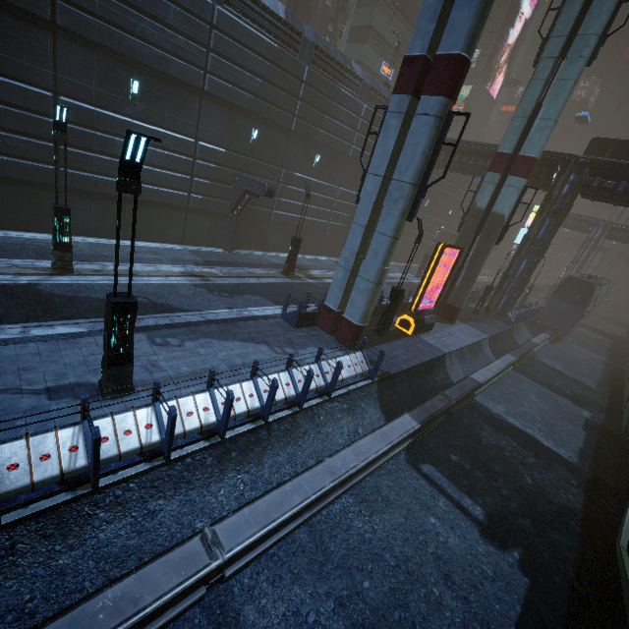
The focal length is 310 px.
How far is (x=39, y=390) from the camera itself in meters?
6.90

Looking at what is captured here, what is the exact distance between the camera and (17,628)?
4.41m

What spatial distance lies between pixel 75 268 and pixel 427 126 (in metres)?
13.9

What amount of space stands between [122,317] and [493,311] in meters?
28.8

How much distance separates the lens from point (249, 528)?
5.91 metres

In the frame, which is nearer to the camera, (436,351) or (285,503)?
(285,503)

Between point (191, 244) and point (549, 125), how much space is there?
2109 cm

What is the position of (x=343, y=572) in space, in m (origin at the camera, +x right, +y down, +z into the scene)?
(0.59, 5.23, 6.37)

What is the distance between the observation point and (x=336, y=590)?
238 inches

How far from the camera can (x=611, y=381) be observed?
2300 centimetres

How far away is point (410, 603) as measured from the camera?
620 cm

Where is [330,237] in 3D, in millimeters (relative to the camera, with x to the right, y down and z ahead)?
(1443, -6865, 27984)

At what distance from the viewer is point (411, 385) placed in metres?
13.1

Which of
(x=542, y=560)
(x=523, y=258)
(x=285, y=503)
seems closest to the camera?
(x=285, y=503)

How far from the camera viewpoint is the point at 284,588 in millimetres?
5844

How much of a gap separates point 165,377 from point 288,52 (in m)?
20.1

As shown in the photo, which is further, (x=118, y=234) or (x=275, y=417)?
(x=275, y=417)

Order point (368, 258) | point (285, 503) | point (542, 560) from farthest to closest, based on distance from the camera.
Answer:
point (368, 258) → point (542, 560) → point (285, 503)

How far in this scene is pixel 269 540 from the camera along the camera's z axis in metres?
6.33

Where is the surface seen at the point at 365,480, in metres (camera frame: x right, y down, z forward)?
(1.39, 4.53, 8.61)

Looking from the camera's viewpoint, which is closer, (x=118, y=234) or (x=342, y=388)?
(x=118, y=234)

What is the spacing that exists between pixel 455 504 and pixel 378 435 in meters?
2.69

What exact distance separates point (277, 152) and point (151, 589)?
2193 centimetres
